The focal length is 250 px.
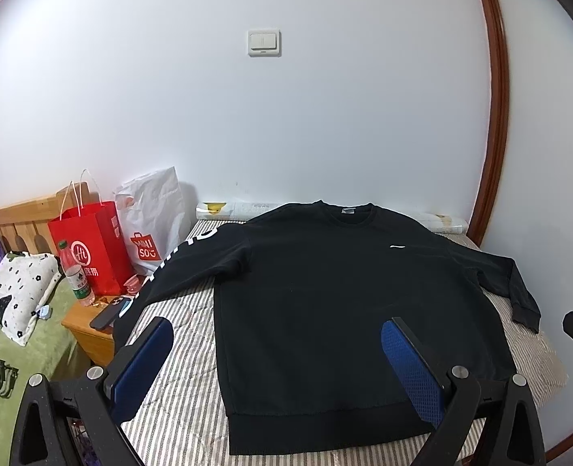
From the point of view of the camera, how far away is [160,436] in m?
0.196

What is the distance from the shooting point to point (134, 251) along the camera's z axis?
656 millimetres

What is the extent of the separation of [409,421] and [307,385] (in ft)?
0.493

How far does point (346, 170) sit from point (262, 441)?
671 mm

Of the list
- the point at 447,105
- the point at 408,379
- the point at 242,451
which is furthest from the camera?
the point at 447,105

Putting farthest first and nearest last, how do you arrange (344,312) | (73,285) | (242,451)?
(73,285), (344,312), (242,451)

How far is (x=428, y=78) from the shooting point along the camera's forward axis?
0.549 m

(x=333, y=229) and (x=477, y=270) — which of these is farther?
(x=333, y=229)

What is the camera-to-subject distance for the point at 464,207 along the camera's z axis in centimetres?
73.2

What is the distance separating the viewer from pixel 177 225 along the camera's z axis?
674 mm

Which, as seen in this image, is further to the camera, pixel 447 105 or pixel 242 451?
pixel 447 105

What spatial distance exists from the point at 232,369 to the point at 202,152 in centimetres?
58.6

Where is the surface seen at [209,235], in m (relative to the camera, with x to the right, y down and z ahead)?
(-0.191, 0.006, 0.598)

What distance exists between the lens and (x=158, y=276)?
482 mm

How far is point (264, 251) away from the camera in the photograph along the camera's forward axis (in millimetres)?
539

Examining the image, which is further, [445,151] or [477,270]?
[445,151]

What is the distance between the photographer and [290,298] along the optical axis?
428mm

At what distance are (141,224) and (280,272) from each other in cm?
41.8

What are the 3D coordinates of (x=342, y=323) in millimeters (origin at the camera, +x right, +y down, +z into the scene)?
(92, 145, 377)

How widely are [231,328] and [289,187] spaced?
465mm

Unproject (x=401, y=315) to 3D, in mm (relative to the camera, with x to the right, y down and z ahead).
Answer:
(203, 141, 385)

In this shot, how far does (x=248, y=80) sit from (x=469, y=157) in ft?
2.434

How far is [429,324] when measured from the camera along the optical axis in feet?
1.187
